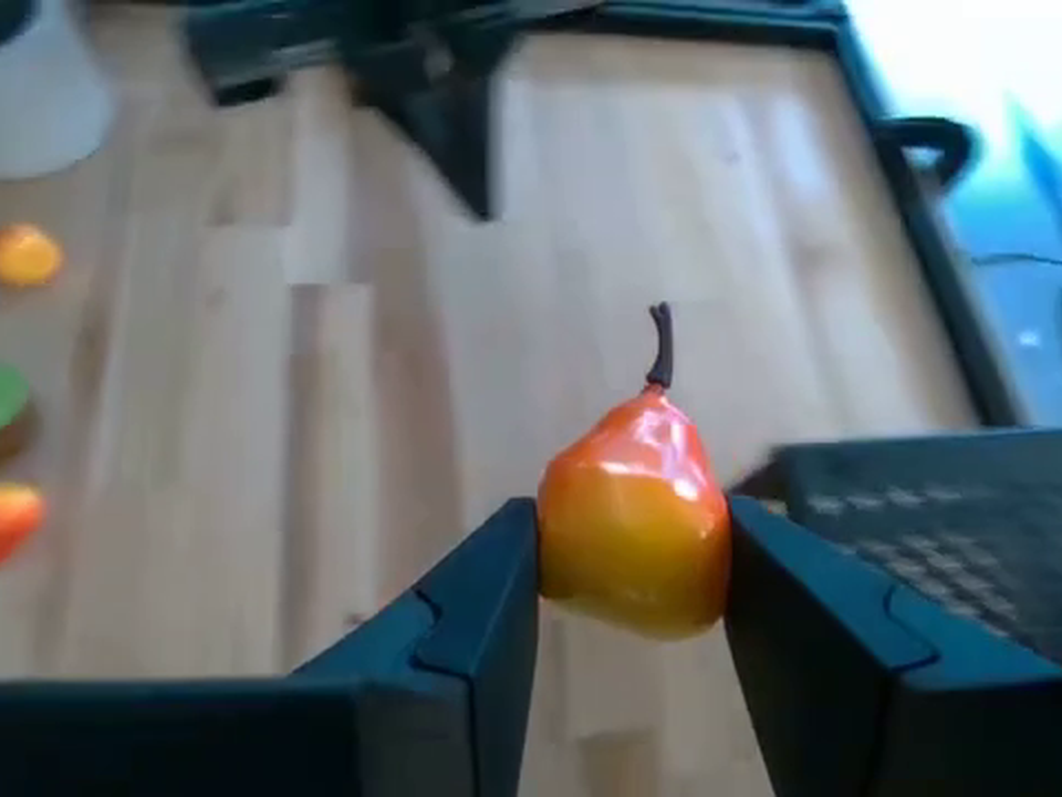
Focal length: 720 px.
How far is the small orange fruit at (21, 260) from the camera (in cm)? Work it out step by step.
Physical size ≈ 3.1 cm
Opposite edges: (21, 224), (21, 286)
Size in pixels = 286 - 224 = 62 px
Depth = focal length · physical size / size in pixels = 720 · 3.1 / 62 = 36.0 cm
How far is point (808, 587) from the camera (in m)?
0.074
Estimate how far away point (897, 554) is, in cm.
24.3
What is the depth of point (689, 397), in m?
0.415
